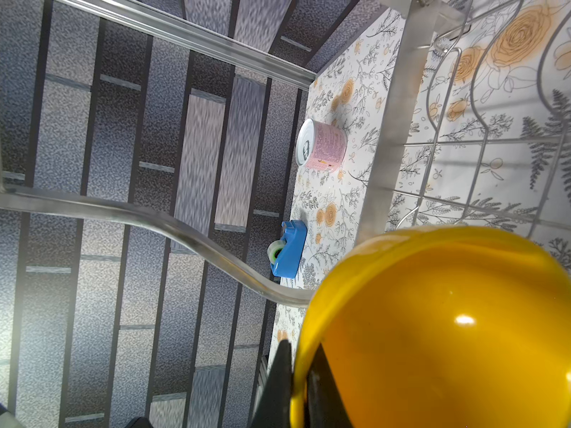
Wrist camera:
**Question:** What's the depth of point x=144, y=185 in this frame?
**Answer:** around 56.2 centimetres

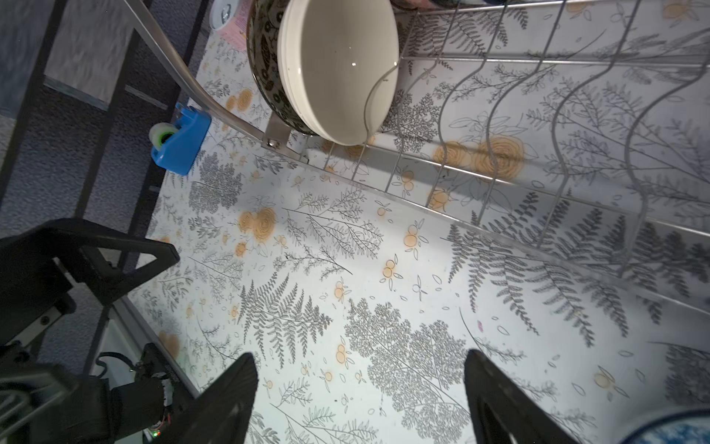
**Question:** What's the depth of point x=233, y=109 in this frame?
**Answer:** around 44.0 centimetres

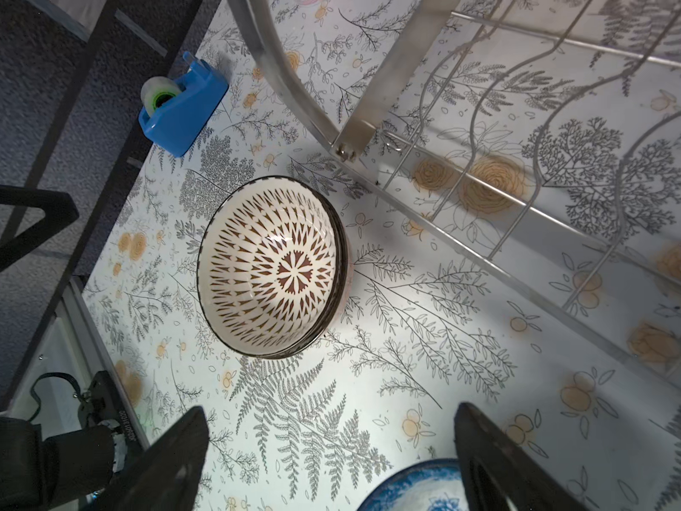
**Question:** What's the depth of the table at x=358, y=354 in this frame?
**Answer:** around 22.2 centimetres

